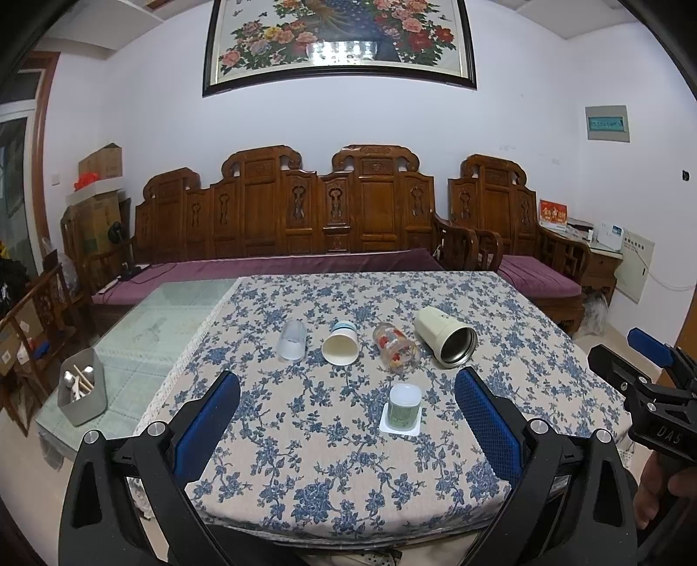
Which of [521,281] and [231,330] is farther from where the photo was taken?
[521,281]

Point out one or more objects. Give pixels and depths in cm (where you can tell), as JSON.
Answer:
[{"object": "flower-printed glass", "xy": [395, 349]}, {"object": "white paper cup", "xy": [341, 344], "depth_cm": 50.4}, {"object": "white square coaster", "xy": [414, 431], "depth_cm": 36.6}, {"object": "small green cup", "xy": [405, 403], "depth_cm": 34.8}, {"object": "frosted plastic cup", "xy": [293, 341], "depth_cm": 52.1}, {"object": "cream steel tumbler", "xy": [444, 338], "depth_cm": 46.2}]

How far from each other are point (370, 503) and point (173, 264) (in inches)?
69.64

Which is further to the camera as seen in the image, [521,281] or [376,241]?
[376,241]

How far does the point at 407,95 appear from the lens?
4.225ft

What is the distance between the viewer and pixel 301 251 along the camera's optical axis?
5.157 ft

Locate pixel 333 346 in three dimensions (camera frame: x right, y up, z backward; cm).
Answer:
(-3.0, -9.7, -50.6)

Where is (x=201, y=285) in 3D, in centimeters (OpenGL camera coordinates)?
(-55.3, 3.9, -89.4)

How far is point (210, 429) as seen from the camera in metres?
0.08

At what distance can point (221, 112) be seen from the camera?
130.3 centimetres

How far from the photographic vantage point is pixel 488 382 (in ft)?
1.46

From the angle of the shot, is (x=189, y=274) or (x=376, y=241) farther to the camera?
(x=376, y=241)

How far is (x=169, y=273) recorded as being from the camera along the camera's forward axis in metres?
1.35

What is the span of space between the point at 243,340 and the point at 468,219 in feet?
4.92

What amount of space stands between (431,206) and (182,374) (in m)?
1.52

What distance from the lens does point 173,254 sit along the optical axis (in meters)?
1.56

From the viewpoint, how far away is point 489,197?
58.26 inches

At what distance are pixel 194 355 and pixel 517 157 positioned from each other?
81.57 inches
